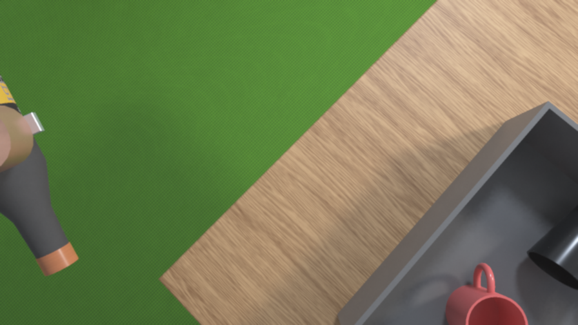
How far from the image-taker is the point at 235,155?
155.8cm

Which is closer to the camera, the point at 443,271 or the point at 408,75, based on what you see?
the point at 443,271

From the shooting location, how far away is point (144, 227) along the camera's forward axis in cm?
153.8

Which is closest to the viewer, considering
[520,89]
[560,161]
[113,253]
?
[560,161]

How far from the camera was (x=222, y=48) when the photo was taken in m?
1.61

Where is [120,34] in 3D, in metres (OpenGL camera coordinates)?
(-0.639, 0.487, -1.631)

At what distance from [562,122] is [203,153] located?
1205 mm

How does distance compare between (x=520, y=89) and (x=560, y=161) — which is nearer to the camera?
(x=560, y=161)

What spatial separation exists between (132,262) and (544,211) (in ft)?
4.31

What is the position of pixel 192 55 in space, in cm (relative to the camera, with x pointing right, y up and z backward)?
(-36.2, 40.1, -161.0)

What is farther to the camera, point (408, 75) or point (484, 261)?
point (408, 75)

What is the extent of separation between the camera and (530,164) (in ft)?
2.18

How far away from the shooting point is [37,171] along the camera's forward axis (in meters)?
0.37

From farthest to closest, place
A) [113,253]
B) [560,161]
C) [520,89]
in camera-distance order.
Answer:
1. [113,253]
2. [520,89]
3. [560,161]

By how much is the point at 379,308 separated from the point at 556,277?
0.26 m

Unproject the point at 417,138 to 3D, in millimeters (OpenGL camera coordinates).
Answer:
(203, 38, -678)

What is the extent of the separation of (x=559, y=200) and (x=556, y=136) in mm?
119

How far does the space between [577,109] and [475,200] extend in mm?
218

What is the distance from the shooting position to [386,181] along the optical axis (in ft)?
2.21

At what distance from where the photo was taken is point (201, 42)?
1.61 metres

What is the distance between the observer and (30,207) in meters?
0.36

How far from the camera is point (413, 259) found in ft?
1.77

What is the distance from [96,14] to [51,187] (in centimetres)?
67.5
